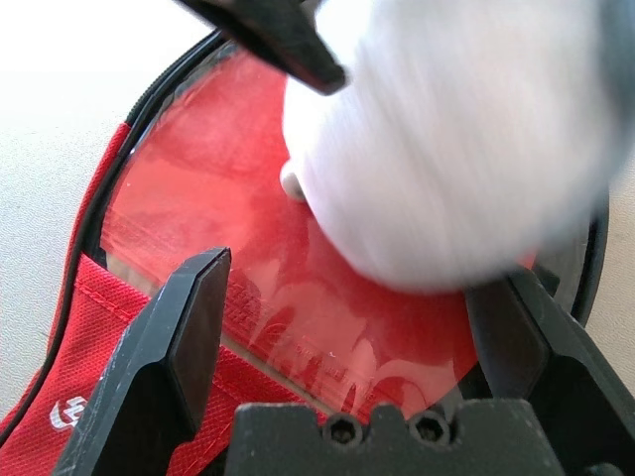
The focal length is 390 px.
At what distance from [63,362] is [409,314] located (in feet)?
0.395

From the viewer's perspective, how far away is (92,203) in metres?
0.155

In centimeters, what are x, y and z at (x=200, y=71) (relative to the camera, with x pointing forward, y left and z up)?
(18.0, 5.1, 7.7)

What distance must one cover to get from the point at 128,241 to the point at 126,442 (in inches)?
3.95

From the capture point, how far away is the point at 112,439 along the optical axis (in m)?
0.062

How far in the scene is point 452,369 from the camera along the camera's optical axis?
0.122 metres

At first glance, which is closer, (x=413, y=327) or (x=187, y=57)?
(x=413, y=327)

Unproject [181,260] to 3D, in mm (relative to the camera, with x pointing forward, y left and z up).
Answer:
(145, 49, -8)

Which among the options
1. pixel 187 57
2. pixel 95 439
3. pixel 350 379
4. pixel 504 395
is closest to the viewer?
pixel 95 439

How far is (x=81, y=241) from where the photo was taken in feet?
0.491

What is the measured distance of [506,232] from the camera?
0.317 ft

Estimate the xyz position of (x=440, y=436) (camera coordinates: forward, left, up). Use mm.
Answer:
(59, -19, -30)

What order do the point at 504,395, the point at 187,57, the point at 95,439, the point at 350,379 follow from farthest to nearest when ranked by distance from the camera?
the point at 187,57 → the point at 350,379 → the point at 504,395 → the point at 95,439

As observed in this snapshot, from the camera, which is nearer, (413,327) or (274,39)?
(274,39)

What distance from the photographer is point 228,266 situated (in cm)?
11.9

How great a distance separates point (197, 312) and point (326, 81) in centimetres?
5.8

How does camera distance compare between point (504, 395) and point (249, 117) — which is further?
point (249, 117)

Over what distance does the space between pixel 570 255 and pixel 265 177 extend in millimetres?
115

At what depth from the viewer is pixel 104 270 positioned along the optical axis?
14.4cm

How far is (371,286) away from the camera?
135mm

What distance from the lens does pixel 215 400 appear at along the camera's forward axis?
0.130 m

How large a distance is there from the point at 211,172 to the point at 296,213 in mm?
40

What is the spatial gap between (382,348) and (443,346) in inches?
0.76
